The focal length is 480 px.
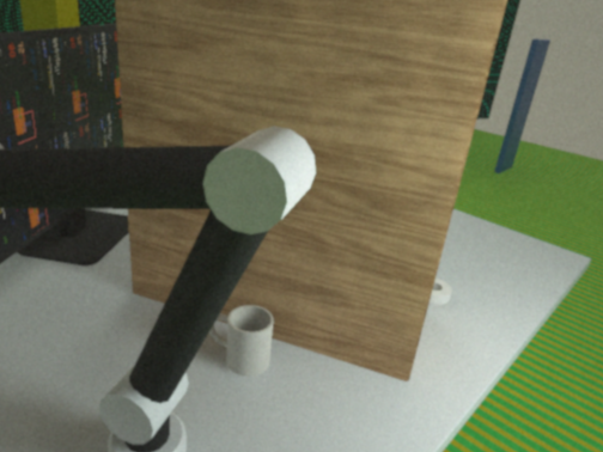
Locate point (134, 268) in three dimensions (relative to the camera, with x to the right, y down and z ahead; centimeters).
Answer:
(-29.0, 7.4, 82.0)

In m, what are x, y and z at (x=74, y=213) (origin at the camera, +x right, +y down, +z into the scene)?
(-0.471, -0.026, 0.975)

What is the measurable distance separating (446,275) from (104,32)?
2.865 ft

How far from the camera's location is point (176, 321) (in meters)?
0.43

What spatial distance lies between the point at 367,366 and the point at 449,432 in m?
0.14

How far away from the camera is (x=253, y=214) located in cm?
34.6

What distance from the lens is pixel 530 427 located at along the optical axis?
59.23 inches

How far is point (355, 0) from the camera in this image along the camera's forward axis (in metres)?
0.54

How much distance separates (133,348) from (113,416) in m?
0.23

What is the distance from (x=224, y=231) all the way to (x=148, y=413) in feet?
0.76

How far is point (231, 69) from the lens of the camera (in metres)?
0.62

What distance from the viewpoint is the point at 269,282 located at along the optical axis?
73.4 centimetres

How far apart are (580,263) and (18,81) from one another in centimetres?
120.6

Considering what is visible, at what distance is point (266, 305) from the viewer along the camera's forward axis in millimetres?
754

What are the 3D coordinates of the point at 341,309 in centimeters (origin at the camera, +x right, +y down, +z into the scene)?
(5.9, 12.3, 70.9)

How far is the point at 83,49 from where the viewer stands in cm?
90.0

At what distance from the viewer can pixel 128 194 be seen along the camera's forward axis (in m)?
0.36

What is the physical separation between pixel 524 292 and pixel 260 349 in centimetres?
60.0
